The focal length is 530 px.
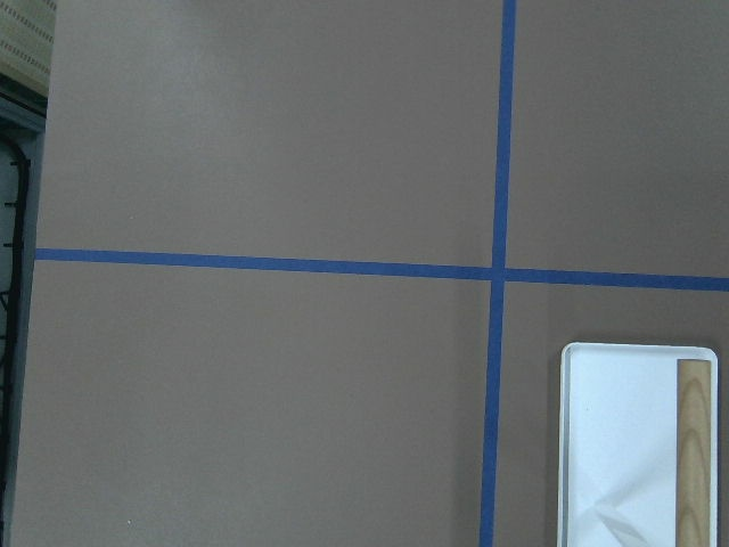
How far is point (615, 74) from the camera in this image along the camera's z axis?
15.77 inches

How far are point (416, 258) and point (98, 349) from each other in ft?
0.905

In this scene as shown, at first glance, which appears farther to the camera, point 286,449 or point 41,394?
point 41,394

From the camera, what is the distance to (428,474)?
40.0 cm

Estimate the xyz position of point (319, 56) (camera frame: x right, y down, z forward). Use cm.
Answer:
(-3.7, -18.1, 43.5)

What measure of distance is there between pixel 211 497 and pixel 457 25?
42.3 centimetres

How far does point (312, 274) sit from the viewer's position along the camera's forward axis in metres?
0.423

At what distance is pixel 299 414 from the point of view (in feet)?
1.367

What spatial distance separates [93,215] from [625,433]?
45.6 cm

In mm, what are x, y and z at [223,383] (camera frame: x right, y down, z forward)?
(-114, 86, 427)

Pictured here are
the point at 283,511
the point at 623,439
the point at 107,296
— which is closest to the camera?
the point at 623,439

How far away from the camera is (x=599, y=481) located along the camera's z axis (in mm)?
381

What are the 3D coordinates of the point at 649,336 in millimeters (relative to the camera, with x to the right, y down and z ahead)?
(207, 44, 385)

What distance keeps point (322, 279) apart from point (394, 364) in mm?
87

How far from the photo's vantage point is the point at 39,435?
44.6 centimetres

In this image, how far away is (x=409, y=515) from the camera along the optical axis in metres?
0.400

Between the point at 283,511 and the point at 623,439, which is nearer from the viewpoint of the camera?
the point at 623,439

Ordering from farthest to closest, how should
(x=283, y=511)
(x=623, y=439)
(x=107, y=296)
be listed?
1. (x=107, y=296)
2. (x=283, y=511)
3. (x=623, y=439)

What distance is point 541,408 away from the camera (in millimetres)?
392

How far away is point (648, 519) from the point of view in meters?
0.374

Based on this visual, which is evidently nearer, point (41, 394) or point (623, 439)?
point (623, 439)

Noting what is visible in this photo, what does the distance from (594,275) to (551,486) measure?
15.8 centimetres

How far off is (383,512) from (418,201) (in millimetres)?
240
